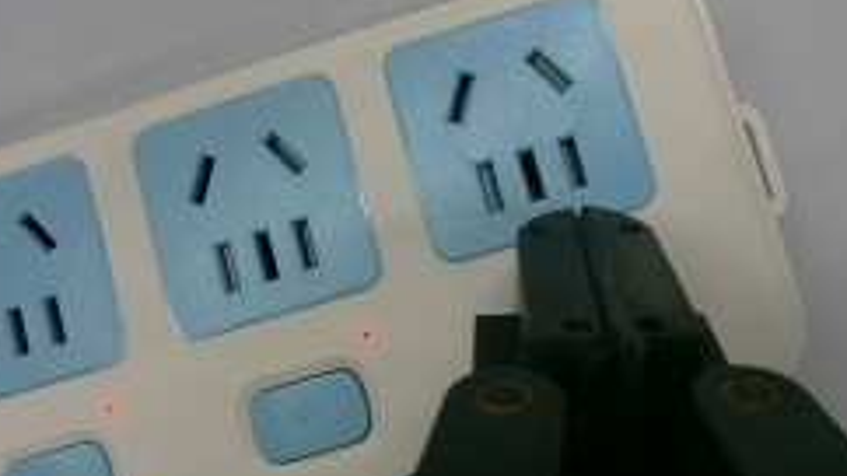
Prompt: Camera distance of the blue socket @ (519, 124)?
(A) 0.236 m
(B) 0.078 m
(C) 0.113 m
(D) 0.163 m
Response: C

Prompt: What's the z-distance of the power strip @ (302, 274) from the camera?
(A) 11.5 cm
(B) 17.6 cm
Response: A

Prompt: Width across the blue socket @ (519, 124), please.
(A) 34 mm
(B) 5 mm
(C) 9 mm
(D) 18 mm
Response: A

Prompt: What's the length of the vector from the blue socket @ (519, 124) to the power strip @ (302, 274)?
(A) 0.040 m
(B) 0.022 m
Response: A

